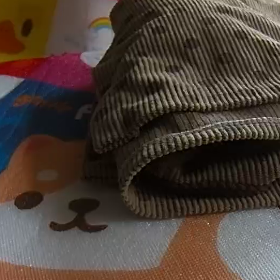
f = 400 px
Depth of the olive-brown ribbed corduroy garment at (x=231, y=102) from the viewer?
7.8 inches
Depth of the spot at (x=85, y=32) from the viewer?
23.2 inches
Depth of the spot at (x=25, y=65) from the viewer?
14.8 inches
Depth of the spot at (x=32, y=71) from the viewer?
14.1 inches
